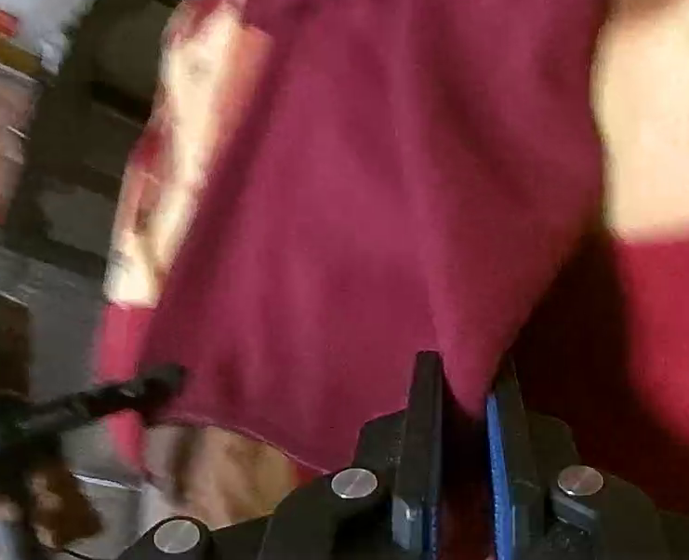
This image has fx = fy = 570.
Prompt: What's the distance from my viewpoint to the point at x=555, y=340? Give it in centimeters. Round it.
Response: 17 cm

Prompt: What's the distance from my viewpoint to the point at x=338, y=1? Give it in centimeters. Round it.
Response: 34 cm

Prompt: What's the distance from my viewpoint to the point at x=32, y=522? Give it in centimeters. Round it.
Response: 32 cm

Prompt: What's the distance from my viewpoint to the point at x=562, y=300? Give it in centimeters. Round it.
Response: 17 cm

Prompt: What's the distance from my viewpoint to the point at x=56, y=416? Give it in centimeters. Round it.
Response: 30 cm

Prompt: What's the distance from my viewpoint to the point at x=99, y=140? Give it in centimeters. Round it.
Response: 249 cm

